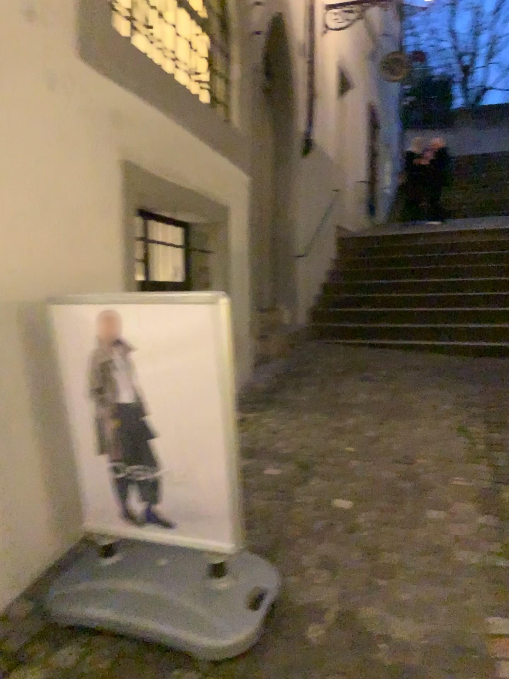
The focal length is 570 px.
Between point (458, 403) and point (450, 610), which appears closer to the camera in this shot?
point (450, 610)

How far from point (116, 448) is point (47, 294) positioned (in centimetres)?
67

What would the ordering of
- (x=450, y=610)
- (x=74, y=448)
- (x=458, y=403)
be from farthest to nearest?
(x=458, y=403) → (x=74, y=448) → (x=450, y=610)

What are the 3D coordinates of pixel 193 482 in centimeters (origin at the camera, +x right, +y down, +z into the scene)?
(-20, 51, 193)

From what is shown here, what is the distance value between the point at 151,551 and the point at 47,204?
4.49 ft

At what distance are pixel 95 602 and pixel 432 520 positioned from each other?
148 centimetres

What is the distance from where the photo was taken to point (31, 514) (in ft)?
6.99

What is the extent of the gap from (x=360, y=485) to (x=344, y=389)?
1.68 metres

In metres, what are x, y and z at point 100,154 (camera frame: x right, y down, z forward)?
(-0.69, -0.80, 2.56)

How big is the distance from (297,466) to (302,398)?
1272mm

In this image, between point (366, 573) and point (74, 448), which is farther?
point (74, 448)

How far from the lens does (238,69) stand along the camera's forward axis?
460 centimetres

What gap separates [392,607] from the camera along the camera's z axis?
6.46 ft

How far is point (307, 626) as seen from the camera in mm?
1891

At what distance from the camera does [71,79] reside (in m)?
2.33

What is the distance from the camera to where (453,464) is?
3139 millimetres

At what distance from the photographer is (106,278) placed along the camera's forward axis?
264 cm

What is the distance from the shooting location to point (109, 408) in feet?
6.49

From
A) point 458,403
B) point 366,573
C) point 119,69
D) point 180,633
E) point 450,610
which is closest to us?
point 180,633

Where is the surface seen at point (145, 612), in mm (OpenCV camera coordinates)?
(-350, 913, 1848)

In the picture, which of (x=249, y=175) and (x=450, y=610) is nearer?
(x=450, y=610)

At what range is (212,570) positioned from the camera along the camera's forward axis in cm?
195

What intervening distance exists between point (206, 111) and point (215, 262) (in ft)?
3.58
